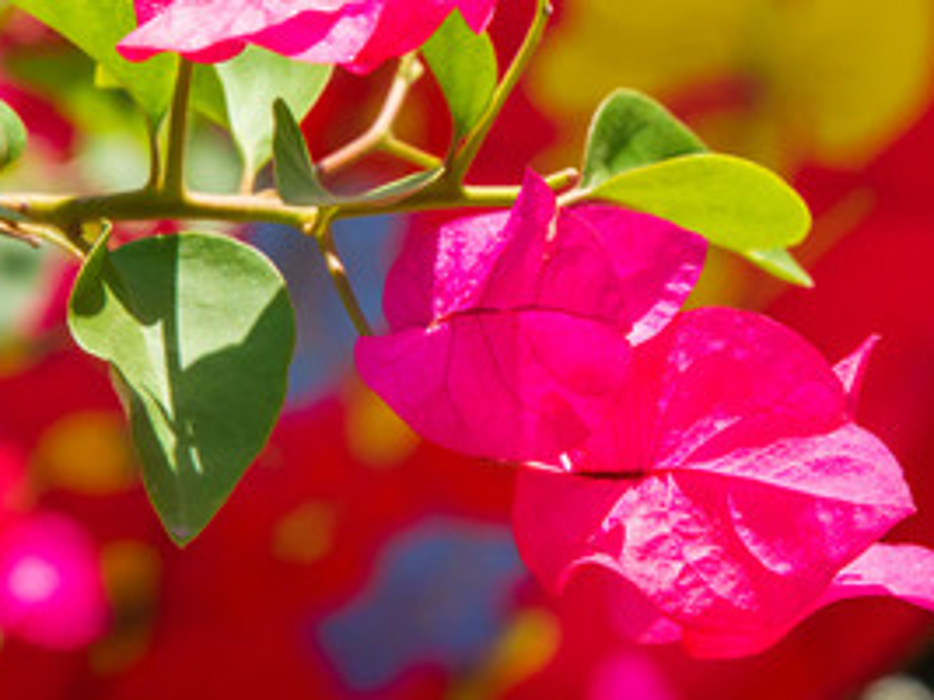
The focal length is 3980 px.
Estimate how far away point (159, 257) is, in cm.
49.4
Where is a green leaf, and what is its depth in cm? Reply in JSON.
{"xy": [190, 362], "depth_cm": 48.6}
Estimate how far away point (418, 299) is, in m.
0.483
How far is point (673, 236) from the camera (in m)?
0.489
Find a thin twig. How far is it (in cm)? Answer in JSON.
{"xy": [508, 82], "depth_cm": 49.0}
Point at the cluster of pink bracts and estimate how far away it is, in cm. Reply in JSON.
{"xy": [652, 428], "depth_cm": 48.2}
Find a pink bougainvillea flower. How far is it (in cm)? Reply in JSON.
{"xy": [729, 495], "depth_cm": 47.6}
